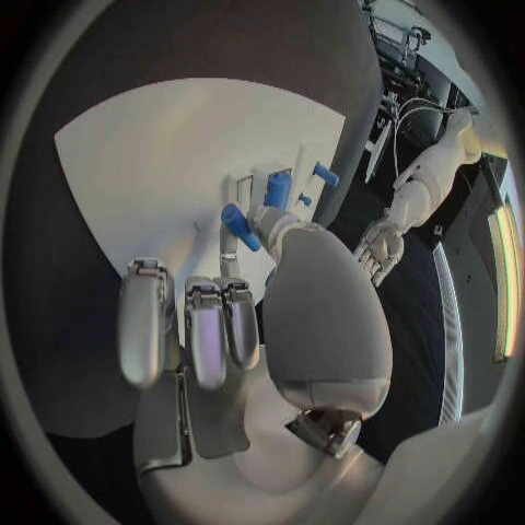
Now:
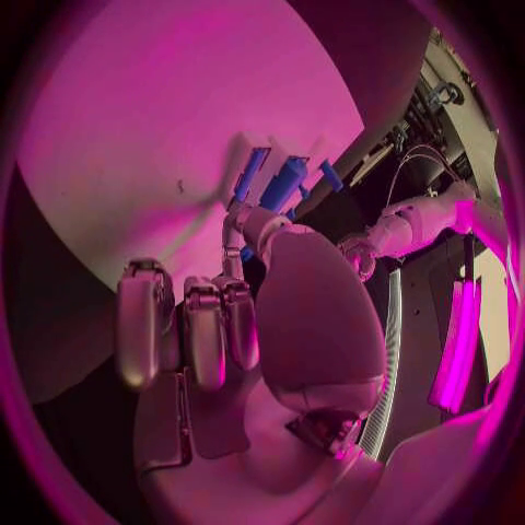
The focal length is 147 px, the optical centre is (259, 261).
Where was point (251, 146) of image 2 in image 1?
[235, 180]
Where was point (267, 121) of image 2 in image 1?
[243, 156]
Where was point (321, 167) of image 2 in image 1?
[314, 173]
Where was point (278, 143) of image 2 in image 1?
[258, 169]
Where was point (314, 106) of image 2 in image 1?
[278, 125]
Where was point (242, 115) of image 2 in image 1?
[221, 160]
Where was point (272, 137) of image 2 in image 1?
[253, 165]
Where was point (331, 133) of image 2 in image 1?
[310, 139]
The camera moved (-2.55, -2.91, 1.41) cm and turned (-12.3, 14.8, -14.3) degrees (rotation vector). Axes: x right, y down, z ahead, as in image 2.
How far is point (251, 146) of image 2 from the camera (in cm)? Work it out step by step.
Same point in image 1: (235, 180)
Lens distortion: too large to triangulate
Estimated depth ≈ 8.4 cm
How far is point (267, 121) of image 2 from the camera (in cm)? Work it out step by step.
Same point in image 1: (243, 156)
Lens distortion: too large to triangulate
Estimated depth ≈ 8.3 cm
